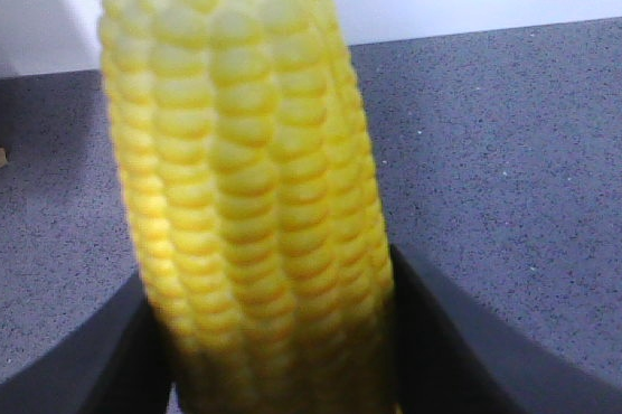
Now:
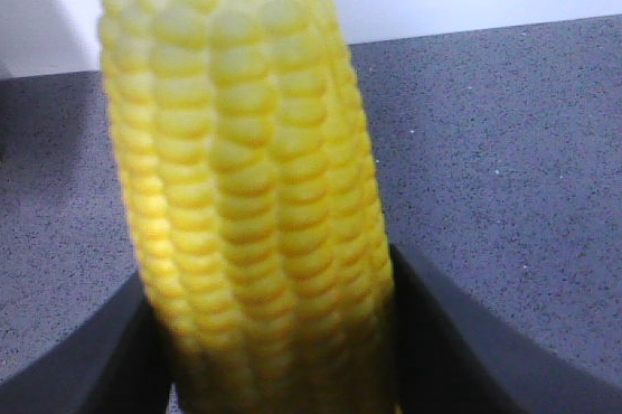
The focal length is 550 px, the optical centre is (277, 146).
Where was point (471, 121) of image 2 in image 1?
[479, 122]
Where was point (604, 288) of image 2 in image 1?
[612, 290]
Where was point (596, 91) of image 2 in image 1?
[605, 92]
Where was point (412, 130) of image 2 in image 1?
[419, 131]
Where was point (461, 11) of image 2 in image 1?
[469, 12]
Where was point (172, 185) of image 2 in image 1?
moved
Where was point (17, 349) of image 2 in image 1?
[22, 348]
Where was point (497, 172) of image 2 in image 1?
[505, 174]
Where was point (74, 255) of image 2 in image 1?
[80, 254]
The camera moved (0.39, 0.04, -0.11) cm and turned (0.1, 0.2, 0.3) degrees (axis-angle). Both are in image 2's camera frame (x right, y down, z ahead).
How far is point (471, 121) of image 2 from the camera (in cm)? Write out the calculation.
Same point in image 1: (479, 122)
Lens distortion: small
With the camera's turn undone = (479, 122) rotated by (-0.1, -0.2, -0.3) degrees = (477, 122)
Parallax in x = 477 − 471 = 6 px, too small to triangulate
Depth by eye ≈ 48.4 cm
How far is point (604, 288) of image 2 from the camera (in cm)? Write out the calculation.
Same point in image 1: (612, 290)
Lens distortion: small
With the camera's turn undone = (612, 290) rotated by (-0.1, -0.2, -0.3) degrees = (610, 289)
Parallax in x = 610 − 604 = 6 px, too small to triangulate
Depth by eye ≈ 39.6 cm
